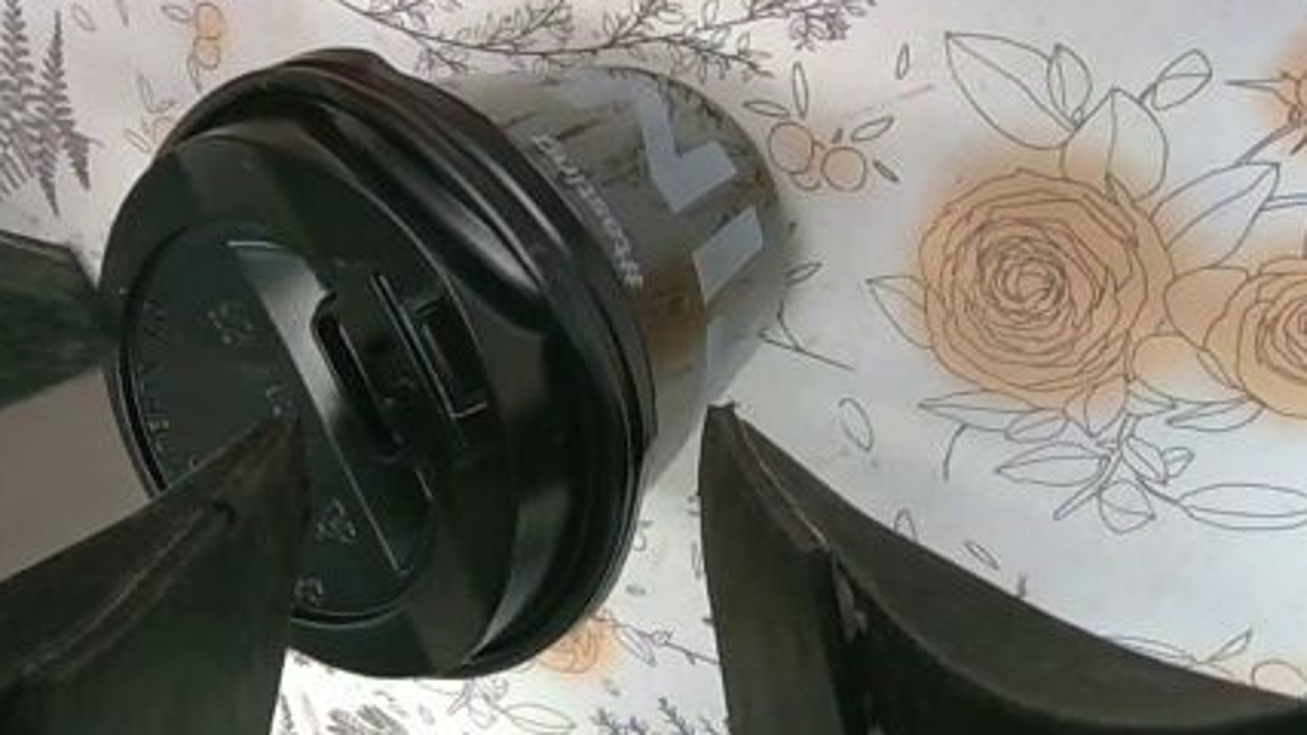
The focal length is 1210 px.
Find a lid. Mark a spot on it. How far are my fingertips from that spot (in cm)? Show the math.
Where the fingertips would meet: pixel (501, 444), depth ~ 14.9 cm
Lid: pixel (338, 258), depth ~ 14.5 cm
Ahead = object depth - fingertip depth = 14.5 - 14.9 = -0.4 cm
Right of the fingertips ~ -2.0 cm
Down from the fingertips ~ -2.3 cm
Straight-line distance = sqrt(ahead**2 + right**2 + down**2) = sqrt((-0.4)**2 + (-2.0)**2 + (-2.3)**2) = 3.1 cm
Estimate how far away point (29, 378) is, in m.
0.11
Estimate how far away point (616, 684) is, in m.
0.28
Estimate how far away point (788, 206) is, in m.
0.22
